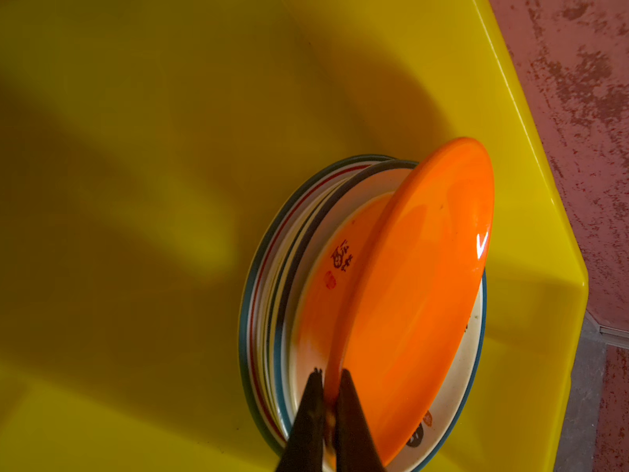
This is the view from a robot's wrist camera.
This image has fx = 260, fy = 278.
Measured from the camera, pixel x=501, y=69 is 12.9 cm away.
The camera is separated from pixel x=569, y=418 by 47.0 cm.
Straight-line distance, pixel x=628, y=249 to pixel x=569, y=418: 34.5 cm.
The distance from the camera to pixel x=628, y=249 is 31.9 cm.
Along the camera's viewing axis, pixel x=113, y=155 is 12.7 cm out.
